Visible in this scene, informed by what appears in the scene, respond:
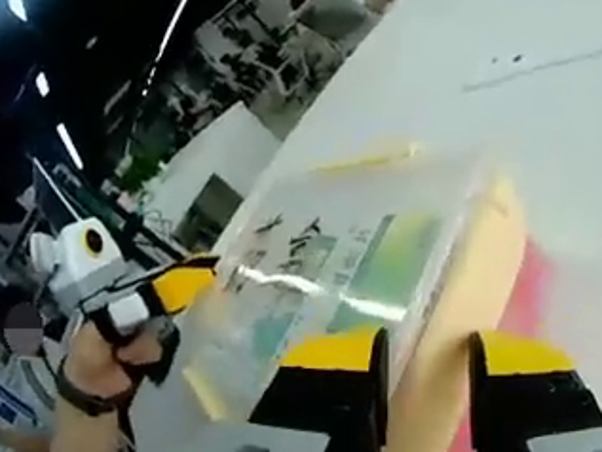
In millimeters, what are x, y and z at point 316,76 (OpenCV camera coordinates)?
(110, -1434, 3716)

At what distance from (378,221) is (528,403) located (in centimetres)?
11.4

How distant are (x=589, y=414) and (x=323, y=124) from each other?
636mm

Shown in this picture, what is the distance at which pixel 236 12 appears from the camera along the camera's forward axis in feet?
15.065

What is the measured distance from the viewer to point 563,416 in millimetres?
61

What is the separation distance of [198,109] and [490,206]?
5.582 m

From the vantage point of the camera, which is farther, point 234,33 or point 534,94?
point 234,33

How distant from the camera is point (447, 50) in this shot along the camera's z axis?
18.43 inches

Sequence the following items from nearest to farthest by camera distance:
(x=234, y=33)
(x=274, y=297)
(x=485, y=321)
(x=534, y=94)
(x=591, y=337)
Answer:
(x=485, y=321) → (x=591, y=337) → (x=274, y=297) → (x=534, y=94) → (x=234, y=33)

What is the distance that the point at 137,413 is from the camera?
580mm

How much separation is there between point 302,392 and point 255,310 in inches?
5.69

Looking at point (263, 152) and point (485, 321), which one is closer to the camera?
point (485, 321)

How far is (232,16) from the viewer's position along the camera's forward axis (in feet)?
15.173

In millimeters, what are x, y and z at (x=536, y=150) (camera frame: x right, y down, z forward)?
(167, -51, 246)

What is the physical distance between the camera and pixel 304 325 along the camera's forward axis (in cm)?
17.7

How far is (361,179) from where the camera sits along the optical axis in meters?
0.211

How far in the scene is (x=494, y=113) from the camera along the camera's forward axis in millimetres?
309

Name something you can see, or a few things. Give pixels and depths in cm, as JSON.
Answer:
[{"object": "storage box", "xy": [346, 263], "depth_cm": 17.6}]
